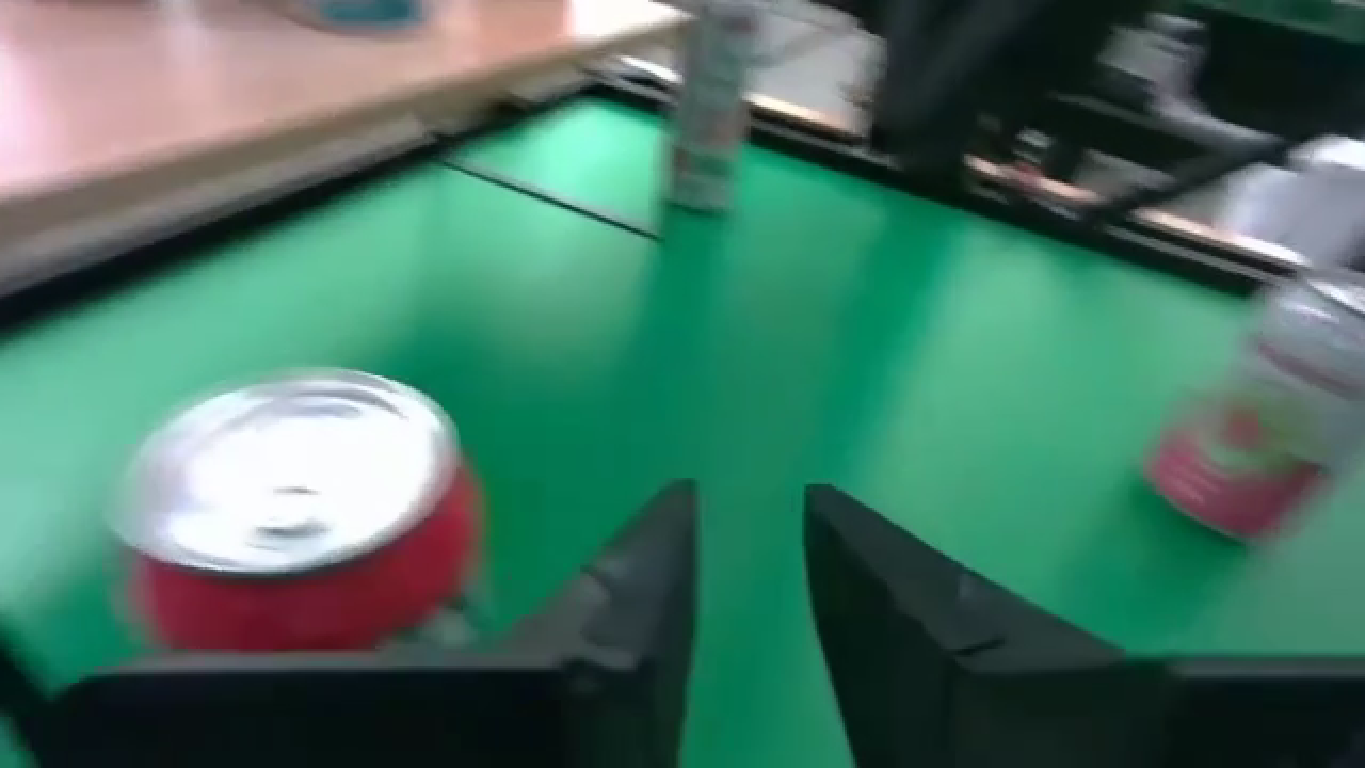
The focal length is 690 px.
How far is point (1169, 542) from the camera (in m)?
0.327
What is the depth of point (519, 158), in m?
0.562
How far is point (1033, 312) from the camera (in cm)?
49.4
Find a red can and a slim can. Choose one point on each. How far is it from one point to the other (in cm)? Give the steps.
Red can: at (301, 519), depth ≈ 11.4 cm
Slim can: at (709, 109), depth ≈ 48.2 cm
Difference across the image ≈ 23.1 cm
Depth difference = 48.2 − 11.4 = 36.8 cm
Straight-line distance = √(difference across the image² + depth difference²) = √(23.1² + 36.8²) = 43.4 cm
